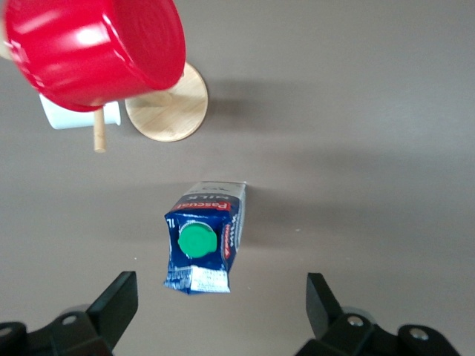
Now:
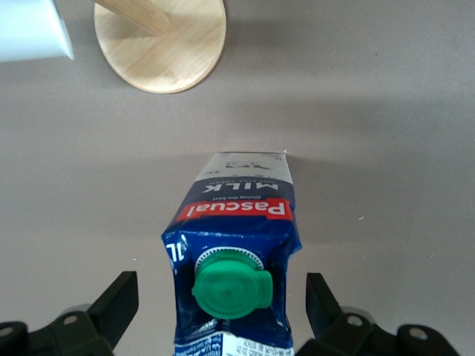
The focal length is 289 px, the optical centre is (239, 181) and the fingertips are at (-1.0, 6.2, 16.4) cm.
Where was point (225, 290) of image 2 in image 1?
[193, 242]
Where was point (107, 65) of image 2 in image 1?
[130, 122]
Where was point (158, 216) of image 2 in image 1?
[156, 225]
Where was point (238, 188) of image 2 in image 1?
[206, 197]
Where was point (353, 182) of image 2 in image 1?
[291, 204]
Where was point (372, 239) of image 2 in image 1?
[306, 245]
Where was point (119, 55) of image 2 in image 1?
[138, 116]
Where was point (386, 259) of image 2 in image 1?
[316, 261]
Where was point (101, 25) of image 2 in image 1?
[129, 99]
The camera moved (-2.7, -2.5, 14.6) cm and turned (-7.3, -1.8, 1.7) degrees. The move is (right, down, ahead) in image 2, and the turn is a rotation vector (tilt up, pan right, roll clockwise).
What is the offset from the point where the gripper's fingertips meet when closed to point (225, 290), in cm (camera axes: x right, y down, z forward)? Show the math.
Same point in image 1: (193, 242)
Lens distortion: small
With the camera's turn undone = (193, 242) rotated by (7.3, 1.8, -1.7) degrees = (204, 205)
Shift in y = 205 - 290 = -85 px
Pixels from centre = 205 - 181 = 24 px
Depth = (focal length * move down - pixels from centre * move ahead) / shift = (289 * (-2.5) - 24 * 14.6) / (-85) = (-722.5 - 350.4) / (-85) = -1072.9 / (-85) = 12.6 cm
Right of the camera = (x - centre x) * depth / focal length = (225 - 239) * 12.6 / 289 = -0.6 cm
Down from the camera = (y - centre y) * depth / focal length = (290 - 181) * 12.6 / 289 = 4.8 cm
From the fingertips = (right, down, depth) - fingertips = (-0.6, 4.8, 12.6) - (-1.0, 6.2, 16.4) = (0.4, -1.4, -3.8) cm
Between the fingers? maybe
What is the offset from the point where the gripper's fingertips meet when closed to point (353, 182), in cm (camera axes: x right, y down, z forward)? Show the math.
Same point in image 1: (291, 204)
Lens distortion: small
With the camera's turn undone = (291, 204) rotated by (7.3, 1.8, -1.7) degrees = (300, 165)
Shift in x = 300 - 353 = -53 px
Pixels from centre = 300 - 239 = 61 px
Depth = (focal length * move right - pixels from centre * move ahead) / shift = (289 * (-2.7) - 61 * 14.6) / (-53) = (-780.3 - 890.6) / (-53) = -1670.9 / (-53) = 31.5 cm
Right of the camera = (x - centre x) * depth / focal length = (353 - 239) * 31.5 / 289 = 12.4 cm
Down from the camera = (y - centre y) * depth / focal length = (182 - 181) * 31.5 / 289 = 0.1 cm
From the fingertips = (right, down, depth) - fingertips = (12.4, 0.1, 31.5) - (-1.0, 6.2, 16.4) = (13.4, -6.1, 15.1) cm
Between the fingers? no
